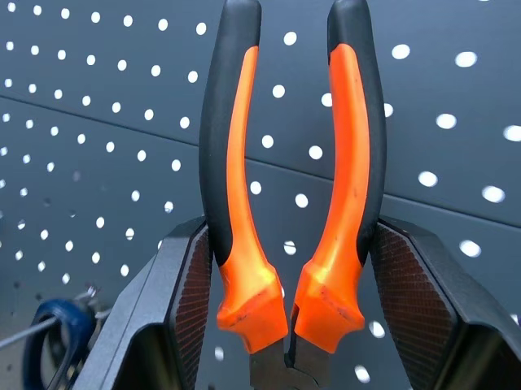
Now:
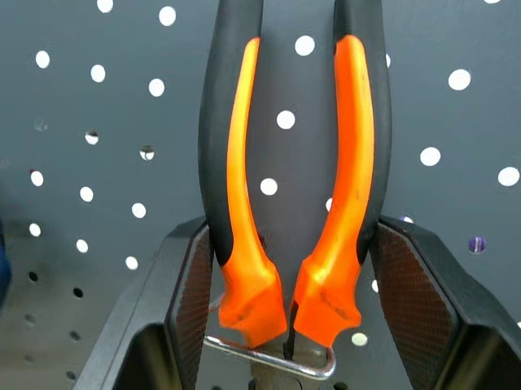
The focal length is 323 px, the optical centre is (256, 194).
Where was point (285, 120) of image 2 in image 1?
hidden
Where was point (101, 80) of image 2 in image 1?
hidden
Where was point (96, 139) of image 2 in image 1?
hidden
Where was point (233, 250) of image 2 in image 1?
moved
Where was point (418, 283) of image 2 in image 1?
on the gripper
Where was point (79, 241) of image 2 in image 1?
hidden
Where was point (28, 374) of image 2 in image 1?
out of view
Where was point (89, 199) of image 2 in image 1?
hidden
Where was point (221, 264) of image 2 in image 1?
on the gripper
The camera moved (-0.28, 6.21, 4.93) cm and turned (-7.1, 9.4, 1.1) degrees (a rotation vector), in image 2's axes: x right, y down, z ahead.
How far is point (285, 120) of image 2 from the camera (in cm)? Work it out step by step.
Match in image 1: hidden, so can't triangulate
Estimated depth: about 10.9 cm
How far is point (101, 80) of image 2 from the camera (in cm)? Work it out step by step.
Match in image 1: hidden, so can't triangulate
Estimated depth: about 11.8 cm
